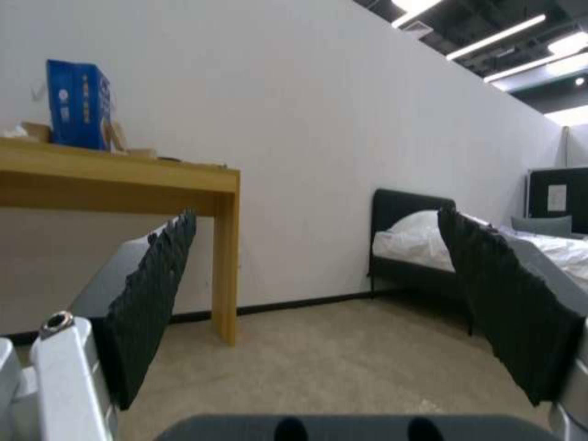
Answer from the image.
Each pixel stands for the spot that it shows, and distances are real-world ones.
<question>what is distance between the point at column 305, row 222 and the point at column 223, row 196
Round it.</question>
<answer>That's roughly 82 centimetres.</answer>
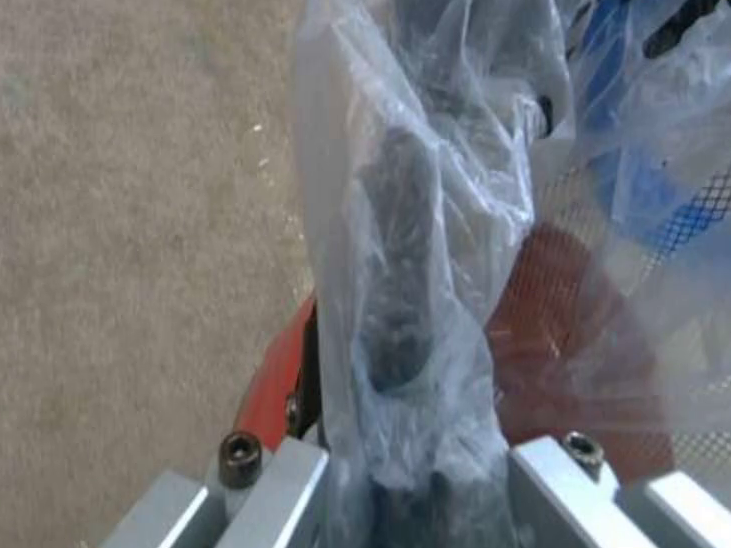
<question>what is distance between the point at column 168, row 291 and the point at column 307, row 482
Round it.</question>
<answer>That's roughly 46 centimetres.</answer>
